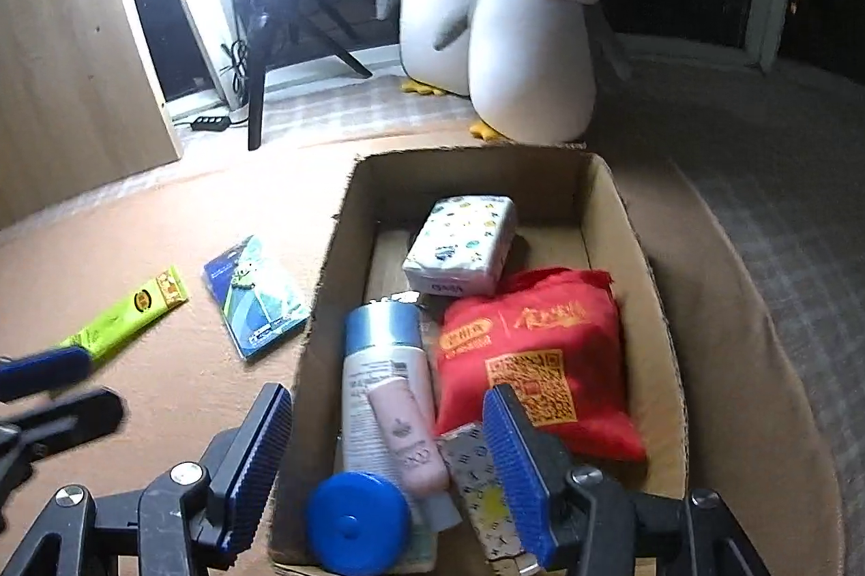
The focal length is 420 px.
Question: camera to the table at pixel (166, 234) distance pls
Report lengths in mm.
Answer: 368 millimetres

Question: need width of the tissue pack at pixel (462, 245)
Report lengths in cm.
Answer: 5.7 centimetres

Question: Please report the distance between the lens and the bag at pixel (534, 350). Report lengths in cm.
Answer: 18.2 centimetres

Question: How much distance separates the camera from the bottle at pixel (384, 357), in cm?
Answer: 21.4 centimetres

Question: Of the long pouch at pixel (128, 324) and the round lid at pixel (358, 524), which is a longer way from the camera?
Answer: The long pouch

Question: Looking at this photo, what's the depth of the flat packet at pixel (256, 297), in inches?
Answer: 11.6 inches

